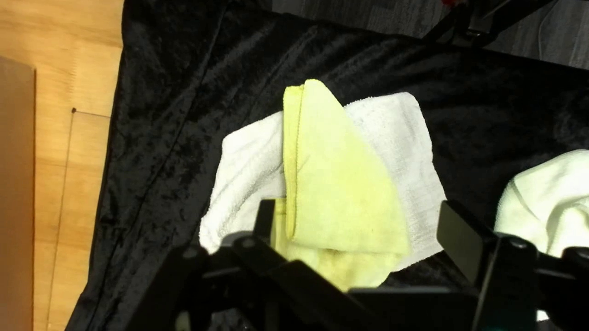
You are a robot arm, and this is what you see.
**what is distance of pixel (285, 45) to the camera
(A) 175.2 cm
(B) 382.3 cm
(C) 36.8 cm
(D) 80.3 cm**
(C)

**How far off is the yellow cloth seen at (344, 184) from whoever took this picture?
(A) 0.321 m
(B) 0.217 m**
(A)

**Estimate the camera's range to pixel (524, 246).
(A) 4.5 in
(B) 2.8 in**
(A)

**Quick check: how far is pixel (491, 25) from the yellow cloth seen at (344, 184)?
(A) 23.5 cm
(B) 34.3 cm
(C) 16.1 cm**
(A)

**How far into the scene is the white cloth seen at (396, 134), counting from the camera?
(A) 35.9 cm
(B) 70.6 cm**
(A)

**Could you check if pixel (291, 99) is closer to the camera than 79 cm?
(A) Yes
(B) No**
(A)

